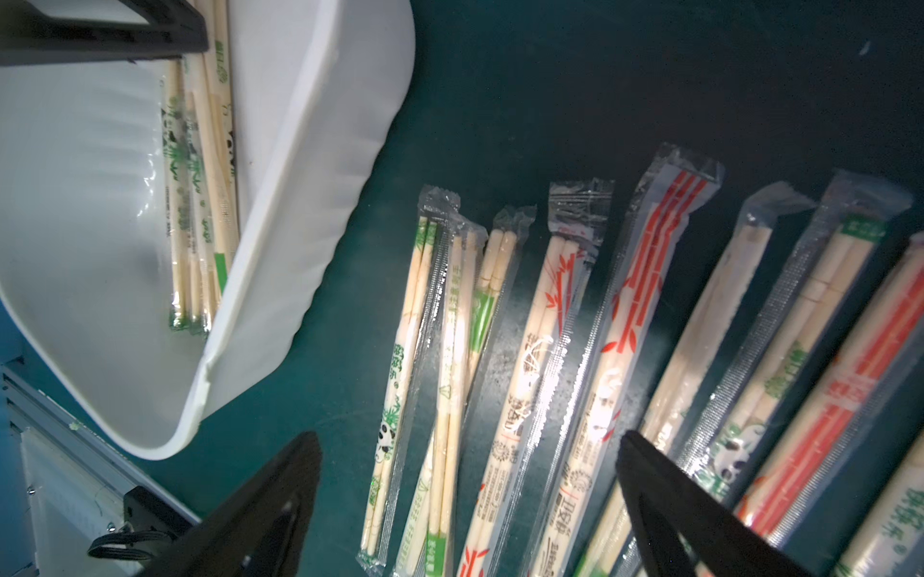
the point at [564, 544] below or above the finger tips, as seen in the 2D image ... below
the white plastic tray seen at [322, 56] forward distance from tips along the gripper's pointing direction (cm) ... 5
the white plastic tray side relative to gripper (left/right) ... left
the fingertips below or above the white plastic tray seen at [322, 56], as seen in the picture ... below
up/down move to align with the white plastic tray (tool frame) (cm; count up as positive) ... +10
